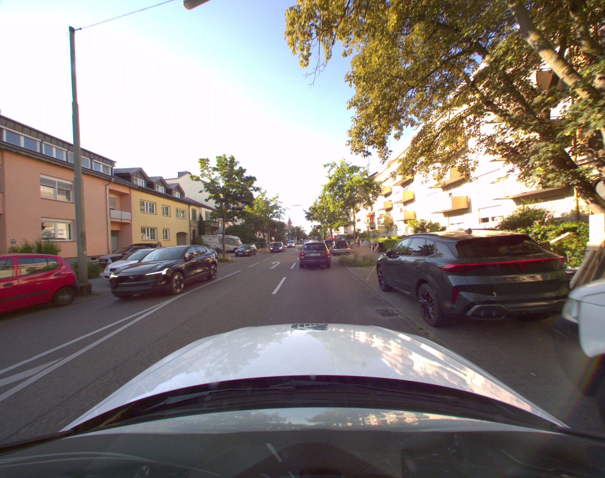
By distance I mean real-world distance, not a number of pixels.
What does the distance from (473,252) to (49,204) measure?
973 inches

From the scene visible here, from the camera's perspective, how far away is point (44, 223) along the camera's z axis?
633 inches

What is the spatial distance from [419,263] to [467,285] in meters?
1.02

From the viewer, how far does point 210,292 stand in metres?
7.04

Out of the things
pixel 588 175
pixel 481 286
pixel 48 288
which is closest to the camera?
pixel 481 286

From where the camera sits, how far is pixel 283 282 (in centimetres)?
833

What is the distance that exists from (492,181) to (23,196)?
3153cm

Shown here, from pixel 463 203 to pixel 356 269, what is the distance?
602 inches

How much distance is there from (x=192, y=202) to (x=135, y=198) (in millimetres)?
14709

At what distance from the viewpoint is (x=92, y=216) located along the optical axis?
19.3 metres

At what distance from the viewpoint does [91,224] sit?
19269 millimetres

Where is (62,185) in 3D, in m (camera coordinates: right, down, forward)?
(-18.58, -3.93, 17.24)

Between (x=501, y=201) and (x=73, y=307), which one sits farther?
(x=501, y=201)

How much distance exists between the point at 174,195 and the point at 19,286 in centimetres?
3097

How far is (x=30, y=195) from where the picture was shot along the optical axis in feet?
49.6

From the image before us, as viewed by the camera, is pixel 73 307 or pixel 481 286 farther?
pixel 73 307

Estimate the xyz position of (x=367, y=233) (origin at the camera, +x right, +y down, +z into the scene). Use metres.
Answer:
(14.82, -1.01, 55.32)

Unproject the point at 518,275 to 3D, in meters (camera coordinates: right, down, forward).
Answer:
(2.89, 0.52, 3.10)

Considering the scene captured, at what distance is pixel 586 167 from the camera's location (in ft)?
16.9

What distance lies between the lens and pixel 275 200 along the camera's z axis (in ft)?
116

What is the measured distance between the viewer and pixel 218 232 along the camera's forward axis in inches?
1796

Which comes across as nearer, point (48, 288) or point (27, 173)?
point (48, 288)

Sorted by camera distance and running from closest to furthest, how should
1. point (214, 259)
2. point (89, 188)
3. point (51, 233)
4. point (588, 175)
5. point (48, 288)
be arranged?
point (588, 175) → point (48, 288) → point (214, 259) → point (51, 233) → point (89, 188)
